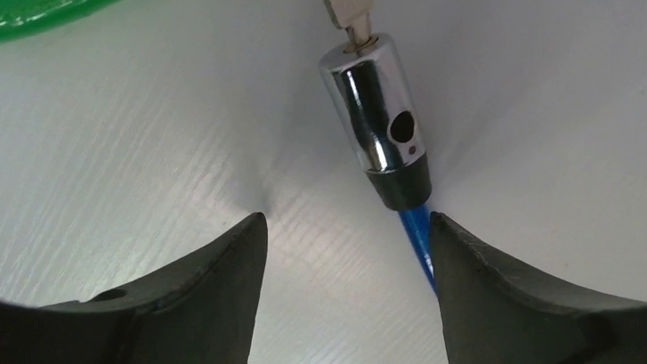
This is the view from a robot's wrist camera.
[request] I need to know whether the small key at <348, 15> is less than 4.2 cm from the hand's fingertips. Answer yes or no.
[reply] no
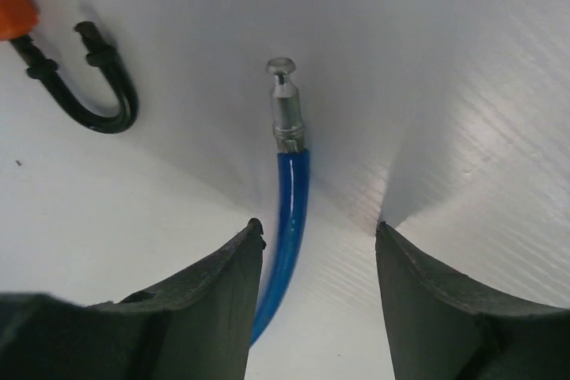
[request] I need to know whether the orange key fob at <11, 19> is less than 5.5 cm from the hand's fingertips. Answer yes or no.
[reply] no
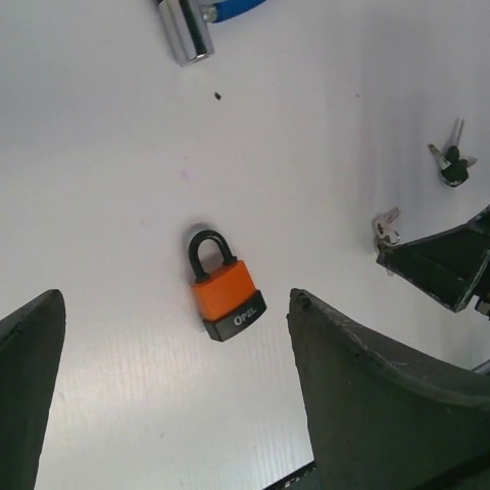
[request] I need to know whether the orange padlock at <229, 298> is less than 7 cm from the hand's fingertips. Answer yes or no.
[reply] no
